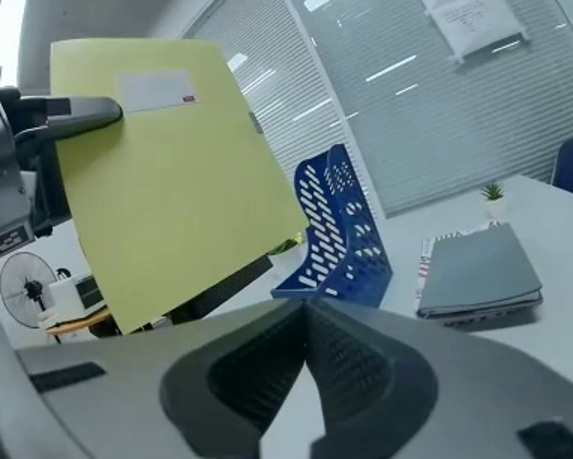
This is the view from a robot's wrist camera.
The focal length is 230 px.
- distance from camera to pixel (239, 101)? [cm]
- 26.2 cm
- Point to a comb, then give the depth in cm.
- I can't see the comb here.
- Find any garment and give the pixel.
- The camera can't see the garment from here.
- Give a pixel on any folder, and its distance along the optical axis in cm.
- (170, 182), 20.3 cm
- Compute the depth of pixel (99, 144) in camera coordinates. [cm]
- 17.2 cm
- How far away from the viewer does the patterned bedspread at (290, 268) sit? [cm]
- This photo doesn't show any patterned bedspread.
